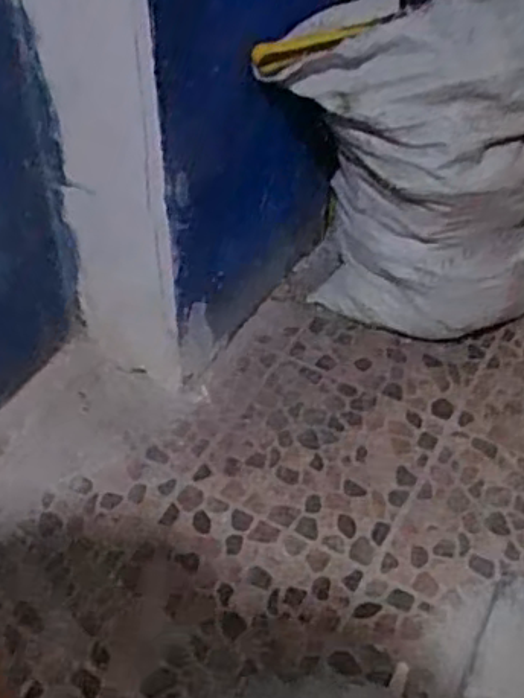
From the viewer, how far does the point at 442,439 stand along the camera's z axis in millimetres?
1405

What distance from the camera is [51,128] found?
1209 millimetres

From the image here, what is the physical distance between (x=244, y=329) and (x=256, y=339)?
28 millimetres

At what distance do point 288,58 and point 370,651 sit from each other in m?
0.852

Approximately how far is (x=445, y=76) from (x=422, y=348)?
1.589 ft

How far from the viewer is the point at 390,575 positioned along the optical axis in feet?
4.055

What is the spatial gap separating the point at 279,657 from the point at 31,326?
2.092 ft

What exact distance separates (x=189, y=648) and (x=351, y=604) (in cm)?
23.4

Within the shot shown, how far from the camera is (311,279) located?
5.287 ft

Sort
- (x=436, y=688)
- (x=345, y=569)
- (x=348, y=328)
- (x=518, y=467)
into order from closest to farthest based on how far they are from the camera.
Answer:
1. (x=436, y=688)
2. (x=345, y=569)
3. (x=518, y=467)
4. (x=348, y=328)

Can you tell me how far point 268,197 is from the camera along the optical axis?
149.0 cm

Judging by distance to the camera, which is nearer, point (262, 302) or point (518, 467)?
point (518, 467)

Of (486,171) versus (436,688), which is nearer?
(436,688)

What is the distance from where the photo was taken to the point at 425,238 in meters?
1.384

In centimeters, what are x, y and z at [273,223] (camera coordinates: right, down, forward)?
(2.0, -22.5, 153.9)

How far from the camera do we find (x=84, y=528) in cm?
130.4

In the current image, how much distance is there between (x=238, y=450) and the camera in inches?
54.67

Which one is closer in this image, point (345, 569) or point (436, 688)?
point (436, 688)

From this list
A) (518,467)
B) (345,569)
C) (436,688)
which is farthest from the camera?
(518,467)

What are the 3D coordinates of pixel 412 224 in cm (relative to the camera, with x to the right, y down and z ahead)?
(23.9, -19.8, 137.1)

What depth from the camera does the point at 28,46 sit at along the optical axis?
1120mm

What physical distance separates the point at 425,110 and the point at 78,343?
0.673m

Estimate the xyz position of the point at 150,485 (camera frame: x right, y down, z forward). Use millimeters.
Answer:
(-178, 216, 1350)
